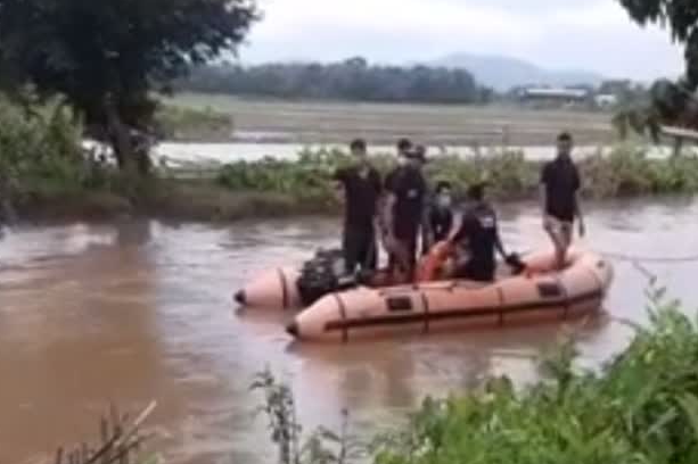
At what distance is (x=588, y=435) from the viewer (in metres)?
5.22

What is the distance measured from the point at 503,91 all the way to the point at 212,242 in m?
35.2

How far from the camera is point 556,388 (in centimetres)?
599

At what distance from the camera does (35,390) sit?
12.8 metres

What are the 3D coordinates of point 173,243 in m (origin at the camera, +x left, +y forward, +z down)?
(2.35, 23.06, 0.16)

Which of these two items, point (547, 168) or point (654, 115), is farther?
point (547, 168)

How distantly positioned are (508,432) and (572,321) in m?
11.1

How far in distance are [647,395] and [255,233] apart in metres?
19.5

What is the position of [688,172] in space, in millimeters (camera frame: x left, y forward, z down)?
(-6351, 32161, -1119)

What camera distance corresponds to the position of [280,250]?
884 inches

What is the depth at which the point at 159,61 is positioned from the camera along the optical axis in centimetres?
2706

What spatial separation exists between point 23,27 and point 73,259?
5772 mm

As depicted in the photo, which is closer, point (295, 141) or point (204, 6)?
point (204, 6)

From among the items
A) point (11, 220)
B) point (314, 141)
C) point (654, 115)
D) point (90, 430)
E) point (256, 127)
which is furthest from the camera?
point (256, 127)

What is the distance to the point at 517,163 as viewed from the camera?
30395 mm

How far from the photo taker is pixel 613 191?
31.2 metres

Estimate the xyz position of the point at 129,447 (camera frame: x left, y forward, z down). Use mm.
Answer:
(822, 6437, 807)

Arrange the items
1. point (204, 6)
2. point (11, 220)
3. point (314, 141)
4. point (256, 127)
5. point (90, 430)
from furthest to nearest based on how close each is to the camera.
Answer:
1. point (256, 127)
2. point (314, 141)
3. point (204, 6)
4. point (11, 220)
5. point (90, 430)

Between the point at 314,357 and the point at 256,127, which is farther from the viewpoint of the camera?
the point at 256,127

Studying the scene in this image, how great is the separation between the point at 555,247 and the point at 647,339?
12372mm

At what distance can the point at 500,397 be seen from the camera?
5.77 m

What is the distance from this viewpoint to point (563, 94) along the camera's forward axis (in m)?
18.0

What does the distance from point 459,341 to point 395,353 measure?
836 mm
